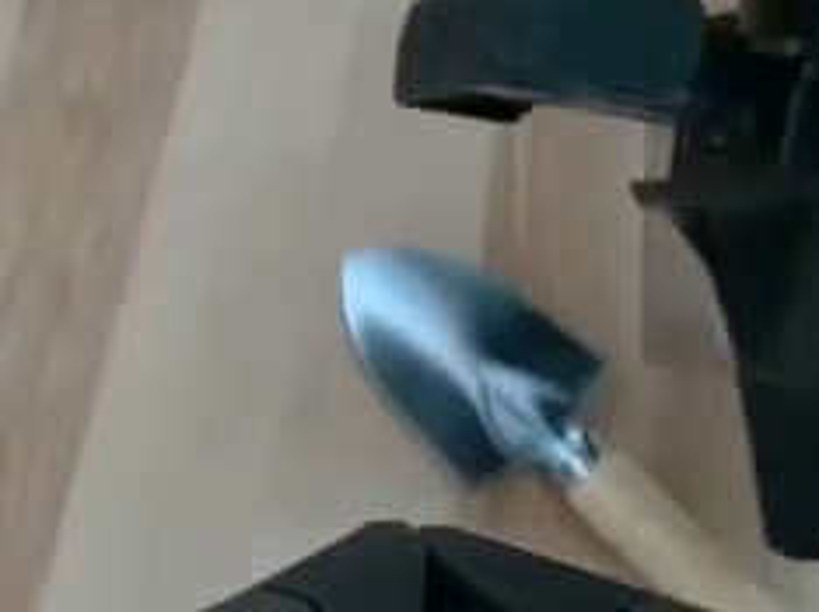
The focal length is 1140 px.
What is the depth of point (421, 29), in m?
0.201
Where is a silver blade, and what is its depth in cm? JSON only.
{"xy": [484, 375], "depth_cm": 27.6}
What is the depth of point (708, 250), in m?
0.230
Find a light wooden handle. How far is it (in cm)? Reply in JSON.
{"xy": [624, 501], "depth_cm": 27.0}
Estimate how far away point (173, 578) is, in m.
0.249
